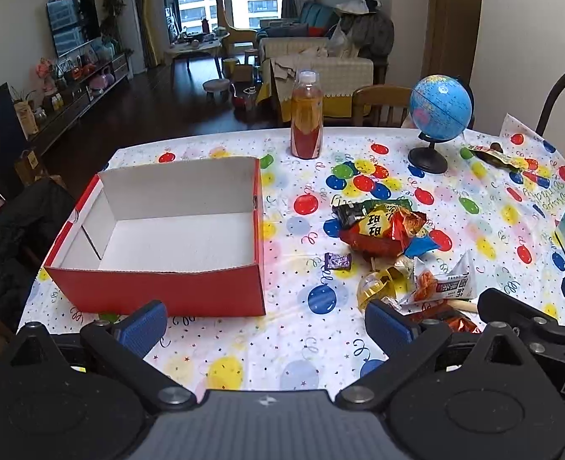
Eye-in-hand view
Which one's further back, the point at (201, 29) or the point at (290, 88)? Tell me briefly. I'd go with the point at (201, 29).
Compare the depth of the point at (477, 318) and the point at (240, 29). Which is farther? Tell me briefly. The more distant is the point at (240, 29).
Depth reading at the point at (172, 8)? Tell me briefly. Looks like 12.5 ft.
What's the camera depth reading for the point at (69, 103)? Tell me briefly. 7.9 ft, roughly.
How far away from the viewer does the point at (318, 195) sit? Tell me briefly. Roughly 1.9 ft.
